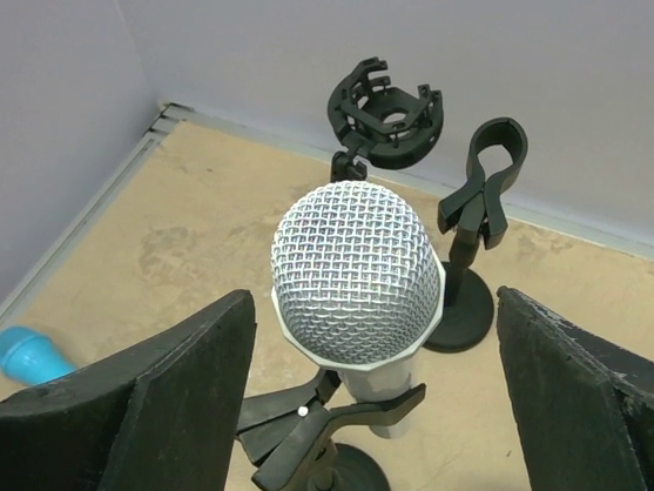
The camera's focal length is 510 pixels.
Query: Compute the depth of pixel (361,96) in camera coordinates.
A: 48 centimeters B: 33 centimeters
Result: A
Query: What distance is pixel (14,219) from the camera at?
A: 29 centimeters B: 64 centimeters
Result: B
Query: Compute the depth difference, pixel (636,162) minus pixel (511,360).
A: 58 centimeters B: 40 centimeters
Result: B
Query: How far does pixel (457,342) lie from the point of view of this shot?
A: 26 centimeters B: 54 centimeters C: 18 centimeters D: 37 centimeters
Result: B
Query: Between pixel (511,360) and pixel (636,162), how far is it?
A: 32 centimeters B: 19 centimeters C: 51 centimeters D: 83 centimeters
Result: C
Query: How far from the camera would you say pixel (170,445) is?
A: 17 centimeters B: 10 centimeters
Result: B
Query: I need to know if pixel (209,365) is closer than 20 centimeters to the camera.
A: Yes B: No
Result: A
